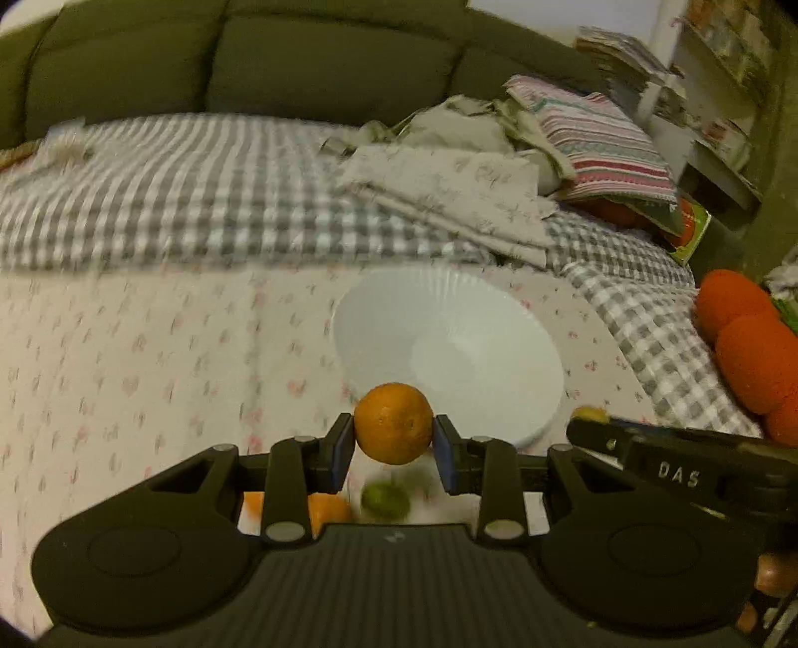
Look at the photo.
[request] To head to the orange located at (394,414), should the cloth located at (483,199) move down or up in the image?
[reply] down
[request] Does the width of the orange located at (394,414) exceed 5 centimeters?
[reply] no
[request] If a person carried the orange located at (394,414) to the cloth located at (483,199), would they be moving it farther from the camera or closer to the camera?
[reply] farther
